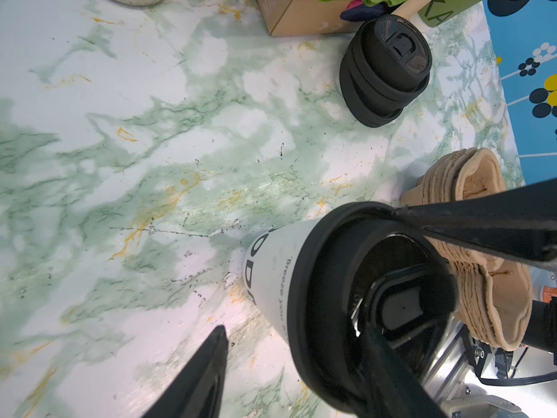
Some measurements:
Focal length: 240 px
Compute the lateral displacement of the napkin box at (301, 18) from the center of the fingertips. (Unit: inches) For the fingers to line up with the napkin box at (301, 18), the hand should shift 0.4 in to the right.
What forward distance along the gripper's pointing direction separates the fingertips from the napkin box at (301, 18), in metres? The approach-axis offset between the TCP and the napkin box at (301, 18) is 0.196 m.
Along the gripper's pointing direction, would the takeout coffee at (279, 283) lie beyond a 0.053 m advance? Nope.
